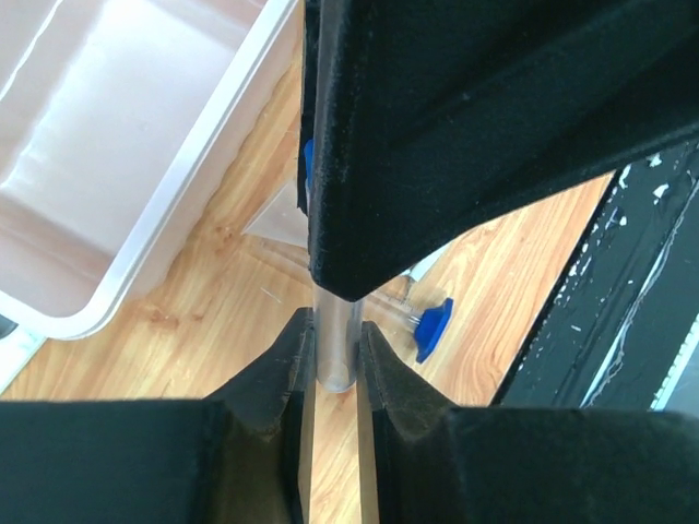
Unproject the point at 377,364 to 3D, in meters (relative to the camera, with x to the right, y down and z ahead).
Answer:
(0.006, 0.022, 0.103)

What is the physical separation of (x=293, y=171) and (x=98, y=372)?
24.1 centimetres

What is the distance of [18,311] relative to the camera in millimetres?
255

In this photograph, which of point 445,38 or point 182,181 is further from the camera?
point 182,181

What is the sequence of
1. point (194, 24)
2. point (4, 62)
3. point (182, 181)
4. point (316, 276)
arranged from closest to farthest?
point (316, 276), point (182, 181), point (4, 62), point (194, 24)

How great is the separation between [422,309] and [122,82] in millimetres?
328

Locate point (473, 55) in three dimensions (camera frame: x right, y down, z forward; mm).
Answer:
(15, -25, 58)

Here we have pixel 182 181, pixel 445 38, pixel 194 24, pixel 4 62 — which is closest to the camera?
pixel 445 38

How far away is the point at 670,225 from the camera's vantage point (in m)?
0.422

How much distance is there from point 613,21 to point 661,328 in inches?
17.45

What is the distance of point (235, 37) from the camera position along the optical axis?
1.343 feet

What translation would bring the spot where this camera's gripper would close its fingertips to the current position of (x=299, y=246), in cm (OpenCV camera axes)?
(-3.8, -3.3, 23.9)

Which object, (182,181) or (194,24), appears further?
(194,24)

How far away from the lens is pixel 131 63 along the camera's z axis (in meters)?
0.408

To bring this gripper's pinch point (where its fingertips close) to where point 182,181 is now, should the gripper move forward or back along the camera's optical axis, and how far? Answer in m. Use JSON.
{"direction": "forward", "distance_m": 0.117}

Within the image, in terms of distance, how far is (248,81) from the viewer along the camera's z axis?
0.907ft

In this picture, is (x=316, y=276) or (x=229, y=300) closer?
(x=316, y=276)

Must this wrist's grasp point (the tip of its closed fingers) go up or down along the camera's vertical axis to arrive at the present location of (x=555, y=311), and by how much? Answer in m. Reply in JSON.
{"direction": "down", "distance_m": 0.024}

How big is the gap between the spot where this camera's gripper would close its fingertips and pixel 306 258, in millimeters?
264

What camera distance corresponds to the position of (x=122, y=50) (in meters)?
0.408

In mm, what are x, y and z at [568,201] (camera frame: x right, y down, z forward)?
(194, -54, 421)

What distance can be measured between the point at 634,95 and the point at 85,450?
7.2cm

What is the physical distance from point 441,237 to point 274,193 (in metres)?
0.341

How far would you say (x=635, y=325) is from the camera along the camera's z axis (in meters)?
0.416

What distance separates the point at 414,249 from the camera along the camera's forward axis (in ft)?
0.272

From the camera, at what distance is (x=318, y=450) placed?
40.3 cm

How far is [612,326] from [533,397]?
94mm
